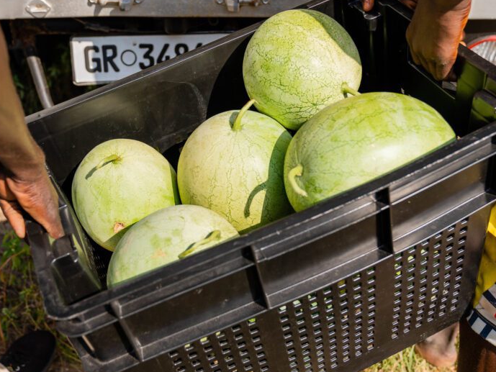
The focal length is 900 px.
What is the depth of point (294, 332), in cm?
143.8
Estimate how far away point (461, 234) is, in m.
1.462
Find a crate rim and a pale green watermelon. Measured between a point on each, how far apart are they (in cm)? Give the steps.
Crate rim: at (289, 223), depth ≈ 131.0 cm
Pale green watermelon: at (358, 144), depth ≈ 142.4 cm
Offset across the image ≈ 17.0 cm
Depth offset = 142.4 - 131.0 = 11.4 cm
Distance = √(offset across the image² + depth offset²) = √(17.0² + 11.4²) = 20.5 cm
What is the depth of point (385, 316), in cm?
149.9
